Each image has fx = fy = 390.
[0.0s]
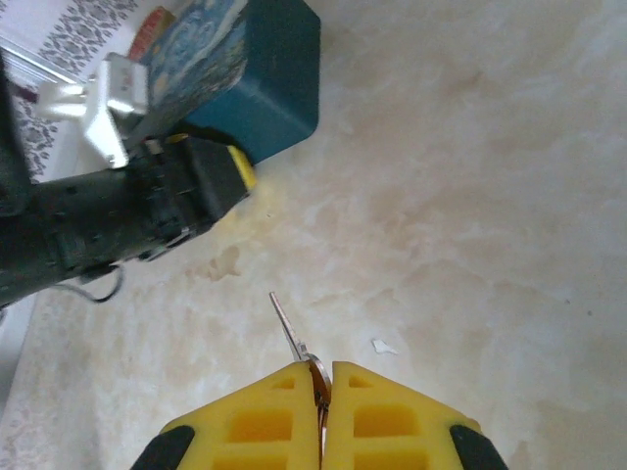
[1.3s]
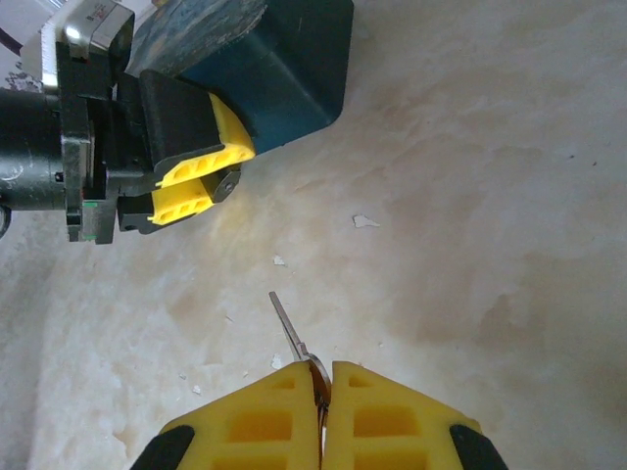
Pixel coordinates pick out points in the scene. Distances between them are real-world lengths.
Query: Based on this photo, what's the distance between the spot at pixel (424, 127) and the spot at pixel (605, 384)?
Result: 129 mm
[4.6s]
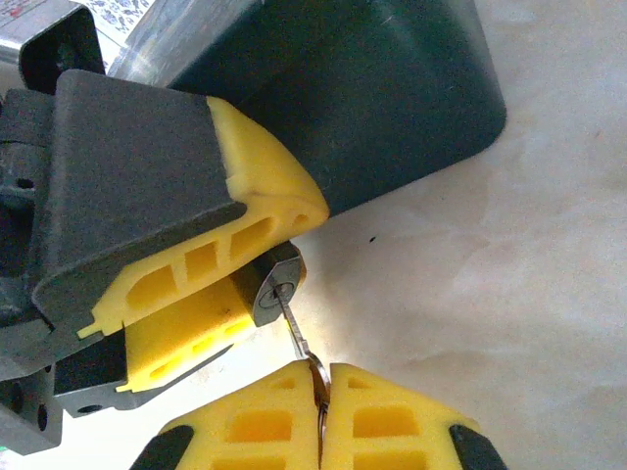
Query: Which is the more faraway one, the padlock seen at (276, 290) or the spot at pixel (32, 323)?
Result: the padlock seen at (276, 290)
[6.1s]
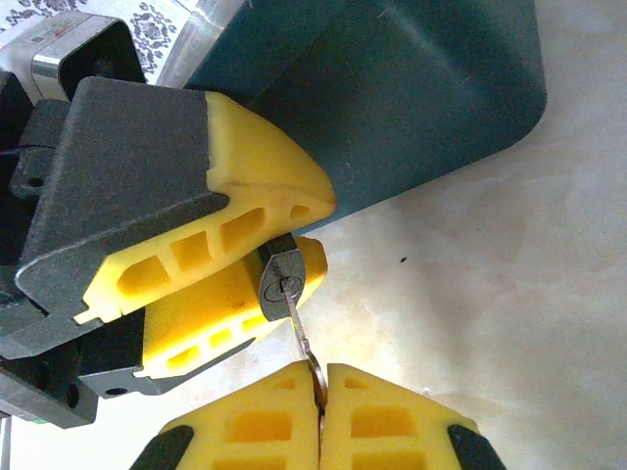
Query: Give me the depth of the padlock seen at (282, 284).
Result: 109 mm
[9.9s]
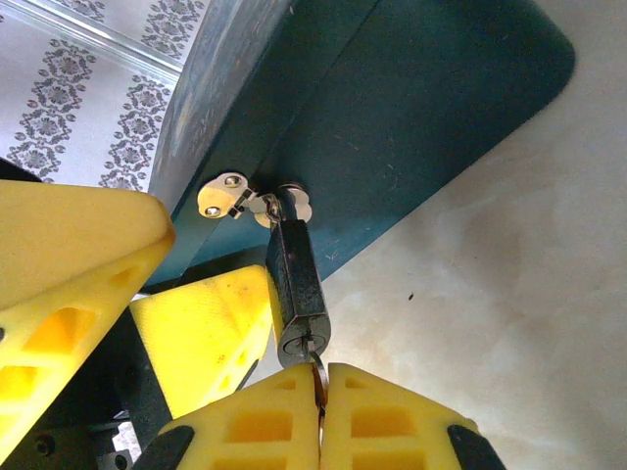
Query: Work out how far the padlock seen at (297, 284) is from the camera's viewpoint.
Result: 90 mm
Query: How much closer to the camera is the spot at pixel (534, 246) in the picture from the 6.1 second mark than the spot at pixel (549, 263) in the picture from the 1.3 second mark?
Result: 31 mm
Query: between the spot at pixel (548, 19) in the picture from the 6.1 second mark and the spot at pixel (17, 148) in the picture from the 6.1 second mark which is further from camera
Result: the spot at pixel (548, 19) in the picture from the 6.1 second mark
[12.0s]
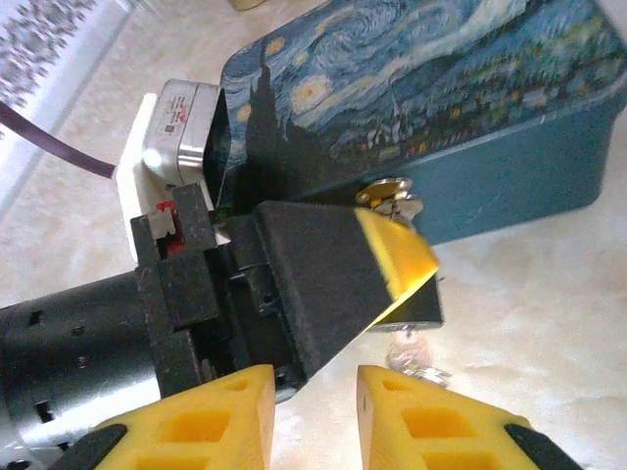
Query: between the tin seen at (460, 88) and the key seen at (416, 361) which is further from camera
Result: the key
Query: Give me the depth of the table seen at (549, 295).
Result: 167 mm
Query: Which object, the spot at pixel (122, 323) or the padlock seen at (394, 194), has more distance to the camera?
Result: the padlock seen at (394, 194)
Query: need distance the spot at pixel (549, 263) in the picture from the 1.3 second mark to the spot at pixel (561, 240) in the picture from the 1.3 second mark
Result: 9 mm
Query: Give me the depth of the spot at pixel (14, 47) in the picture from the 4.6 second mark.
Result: 118 mm
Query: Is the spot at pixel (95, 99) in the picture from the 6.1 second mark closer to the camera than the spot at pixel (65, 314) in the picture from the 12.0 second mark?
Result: yep
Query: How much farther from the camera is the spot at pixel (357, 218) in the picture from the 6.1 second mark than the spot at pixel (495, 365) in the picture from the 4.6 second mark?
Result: 68 mm
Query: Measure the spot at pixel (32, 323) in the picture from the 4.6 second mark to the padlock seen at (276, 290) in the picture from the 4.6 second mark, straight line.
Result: 61 mm
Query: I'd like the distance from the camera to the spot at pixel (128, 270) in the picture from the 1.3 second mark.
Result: 310 mm
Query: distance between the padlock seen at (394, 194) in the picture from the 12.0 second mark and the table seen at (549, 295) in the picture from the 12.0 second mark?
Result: 84 mm
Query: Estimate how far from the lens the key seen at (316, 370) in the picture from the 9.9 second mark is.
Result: 85 mm
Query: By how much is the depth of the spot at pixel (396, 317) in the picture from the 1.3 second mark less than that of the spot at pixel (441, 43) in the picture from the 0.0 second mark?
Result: 78 mm
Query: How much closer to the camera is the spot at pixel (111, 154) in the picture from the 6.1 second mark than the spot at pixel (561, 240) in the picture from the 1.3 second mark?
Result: 49 mm
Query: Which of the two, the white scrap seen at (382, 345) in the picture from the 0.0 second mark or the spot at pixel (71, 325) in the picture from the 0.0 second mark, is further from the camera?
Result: the spot at pixel (71, 325) in the picture from the 0.0 second mark
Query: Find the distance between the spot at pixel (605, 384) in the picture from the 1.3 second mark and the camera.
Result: 108 mm
